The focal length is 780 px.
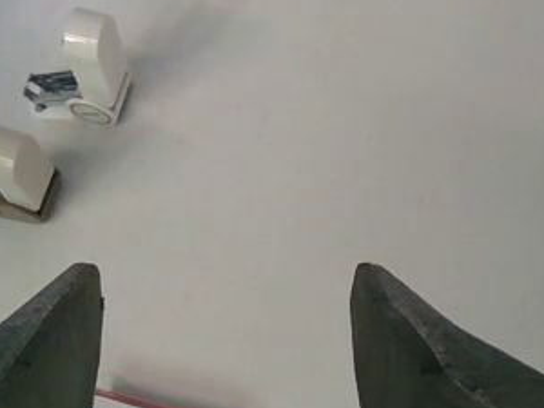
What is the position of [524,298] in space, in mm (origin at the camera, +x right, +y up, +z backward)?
(84, -31, -264)

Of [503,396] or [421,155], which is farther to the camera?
[421,155]

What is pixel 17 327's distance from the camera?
10.7 centimetres

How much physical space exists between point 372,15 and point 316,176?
0.08 metres

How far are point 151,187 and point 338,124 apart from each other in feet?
0.30

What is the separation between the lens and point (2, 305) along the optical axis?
371mm

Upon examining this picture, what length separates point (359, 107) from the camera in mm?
323

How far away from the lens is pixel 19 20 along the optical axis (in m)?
0.45

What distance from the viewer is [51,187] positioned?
15.19 inches

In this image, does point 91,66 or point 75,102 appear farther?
point 75,102

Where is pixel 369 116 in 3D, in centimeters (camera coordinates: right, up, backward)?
(3.9, 3.5, -31.9)

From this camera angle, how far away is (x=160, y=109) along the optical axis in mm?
373

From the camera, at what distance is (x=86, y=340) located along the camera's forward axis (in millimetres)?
127

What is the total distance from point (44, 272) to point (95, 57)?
11.0cm

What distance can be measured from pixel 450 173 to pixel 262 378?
10.4cm

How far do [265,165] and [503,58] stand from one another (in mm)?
104

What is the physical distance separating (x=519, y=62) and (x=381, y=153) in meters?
0.06

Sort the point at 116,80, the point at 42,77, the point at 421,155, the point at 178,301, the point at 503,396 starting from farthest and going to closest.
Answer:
the point at 42,77 > the point at 116,80 > the point at 178,301 > the point at 421,155 > the point at 503,396

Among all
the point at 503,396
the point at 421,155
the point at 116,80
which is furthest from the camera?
the point at 116,80

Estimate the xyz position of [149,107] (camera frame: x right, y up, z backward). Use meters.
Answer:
(-0.060, 0.047, -0.377)

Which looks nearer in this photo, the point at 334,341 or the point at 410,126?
the point at 334,341

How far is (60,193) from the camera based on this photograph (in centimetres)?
38.2

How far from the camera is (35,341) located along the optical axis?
100 mm
